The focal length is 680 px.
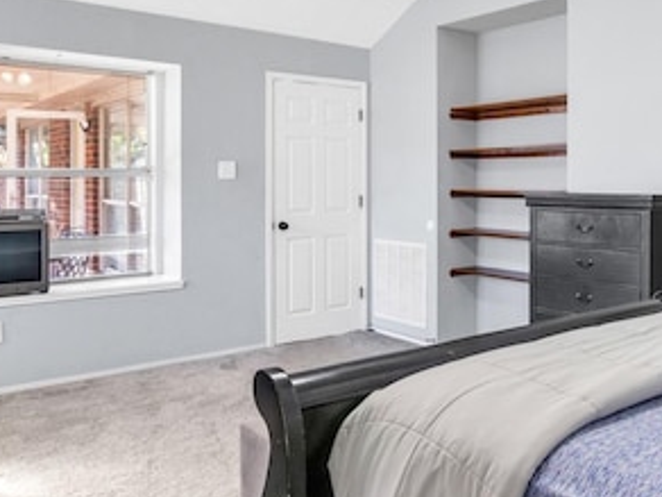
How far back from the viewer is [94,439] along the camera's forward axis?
3.54m

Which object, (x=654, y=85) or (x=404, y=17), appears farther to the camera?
(x=404, y=17)

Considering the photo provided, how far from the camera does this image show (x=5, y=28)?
411 centimetres

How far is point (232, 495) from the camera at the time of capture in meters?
2.90

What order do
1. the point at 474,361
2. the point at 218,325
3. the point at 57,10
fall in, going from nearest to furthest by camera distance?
the point at 474,361 < the point at 57,10 < the point at 218,325

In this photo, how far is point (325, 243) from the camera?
5462 millimetres

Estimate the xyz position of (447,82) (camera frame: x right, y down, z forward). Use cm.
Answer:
(89, -125, 492)

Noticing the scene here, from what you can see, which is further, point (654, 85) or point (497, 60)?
point (497, 60)

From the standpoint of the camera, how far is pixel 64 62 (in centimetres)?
454

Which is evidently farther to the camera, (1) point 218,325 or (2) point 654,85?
(1) point 218,325

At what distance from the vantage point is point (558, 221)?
3.57 m

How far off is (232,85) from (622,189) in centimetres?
280

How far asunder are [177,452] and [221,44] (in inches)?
111

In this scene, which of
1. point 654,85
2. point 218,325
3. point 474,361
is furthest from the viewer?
point 218,325

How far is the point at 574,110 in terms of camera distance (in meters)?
3.90

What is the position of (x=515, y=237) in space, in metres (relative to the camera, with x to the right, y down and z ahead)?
(1.30, -0.09, 4.63)

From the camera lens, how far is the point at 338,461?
4.47 ft

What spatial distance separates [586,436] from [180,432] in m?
2.78

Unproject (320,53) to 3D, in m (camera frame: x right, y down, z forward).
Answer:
(-0.07, -1.55, 5.24)

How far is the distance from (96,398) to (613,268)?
297 cm

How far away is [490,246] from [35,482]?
331cm

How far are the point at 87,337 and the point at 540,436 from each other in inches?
153

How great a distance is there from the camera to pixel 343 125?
5.45 meters
